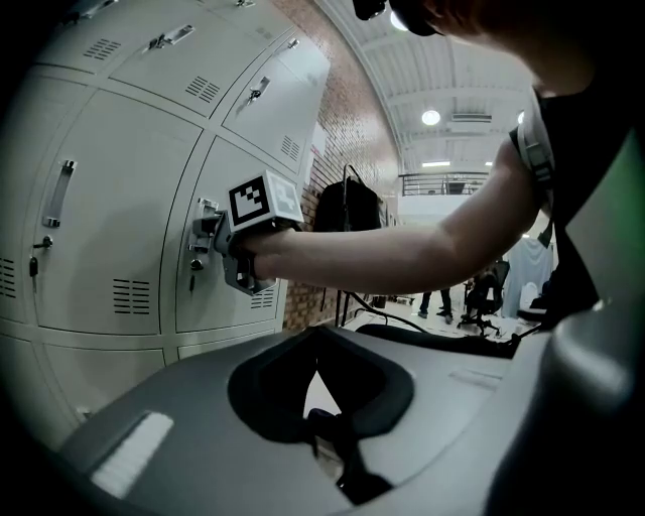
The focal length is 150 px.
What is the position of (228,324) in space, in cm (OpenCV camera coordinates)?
(-21.6, 15.1, 29.5)

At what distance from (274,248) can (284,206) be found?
0.06 meters

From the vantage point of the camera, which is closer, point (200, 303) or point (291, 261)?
point (291, 261)

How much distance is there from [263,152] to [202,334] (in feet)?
1.48

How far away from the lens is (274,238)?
0.625ft

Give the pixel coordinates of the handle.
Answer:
(204,216)

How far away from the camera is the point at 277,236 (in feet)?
0.63

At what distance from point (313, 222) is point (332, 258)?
112.4cm

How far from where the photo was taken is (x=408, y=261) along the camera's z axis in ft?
0.52

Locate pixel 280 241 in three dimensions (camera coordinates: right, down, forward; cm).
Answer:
(-5.5, -2.0, 18.9)

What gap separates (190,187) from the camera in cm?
21.7

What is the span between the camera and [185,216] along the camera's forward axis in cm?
21.7

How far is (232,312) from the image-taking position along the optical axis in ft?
1.00

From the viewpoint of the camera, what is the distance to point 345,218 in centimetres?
106.2

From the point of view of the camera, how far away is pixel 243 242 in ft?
0.64

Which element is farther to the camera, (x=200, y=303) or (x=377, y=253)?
(x=200, y=303)

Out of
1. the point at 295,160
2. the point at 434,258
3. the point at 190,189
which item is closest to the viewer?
the point at 434,258

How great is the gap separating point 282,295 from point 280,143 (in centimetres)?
45.4
